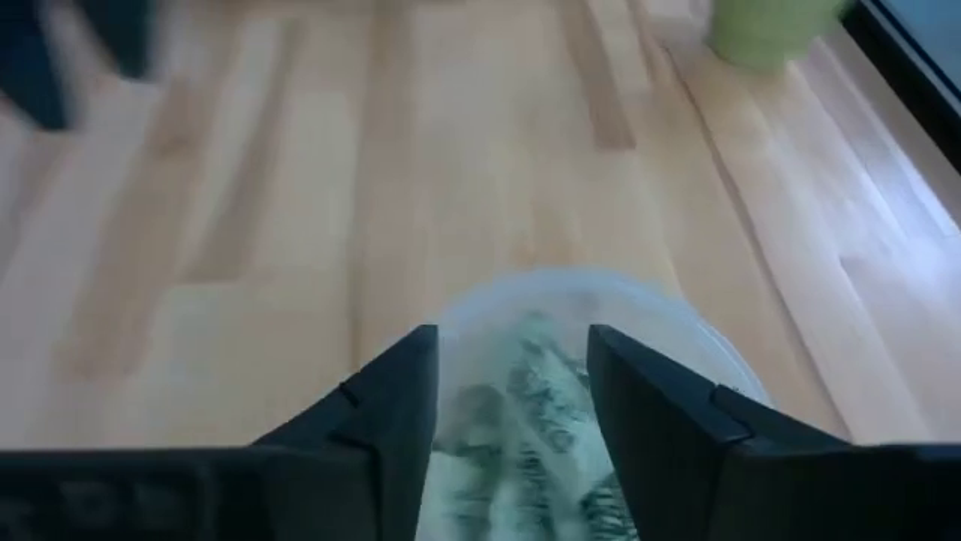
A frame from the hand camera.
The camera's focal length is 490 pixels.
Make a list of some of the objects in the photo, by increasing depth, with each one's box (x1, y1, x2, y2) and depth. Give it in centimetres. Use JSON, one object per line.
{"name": "green patterned cloth", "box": [419, 314, 638, 541], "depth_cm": 13.6}
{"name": "clear plastic bowl", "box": [438, 267, 769, 425], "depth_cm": 14.9}
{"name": "green cup", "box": [707, 0, 848, 71], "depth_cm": 30.8}

